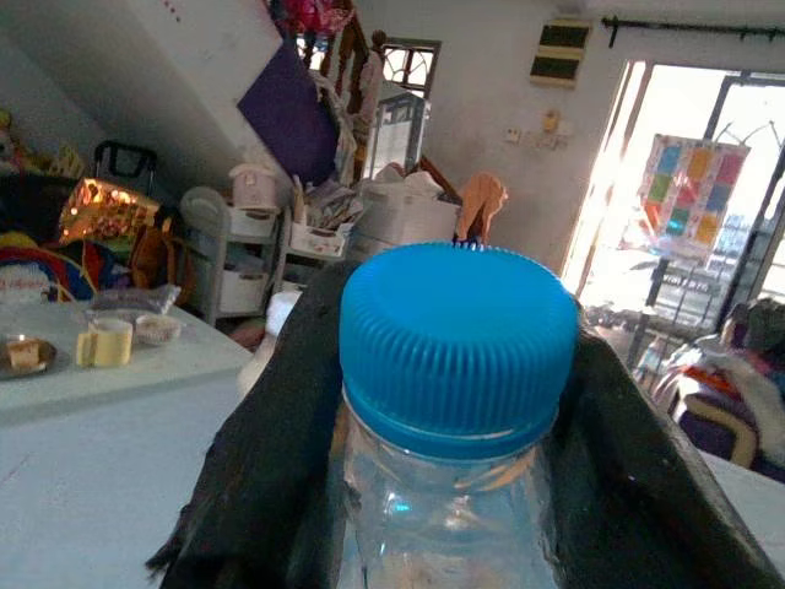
Can you tell how far the blue ribbed cap @ (459, 338) is from the camera, in cm? No need to be exact.
6 cm.
I need the width of the blue ribbed cap @ (459, 338). [cm] No need to be exact.
3 cm.
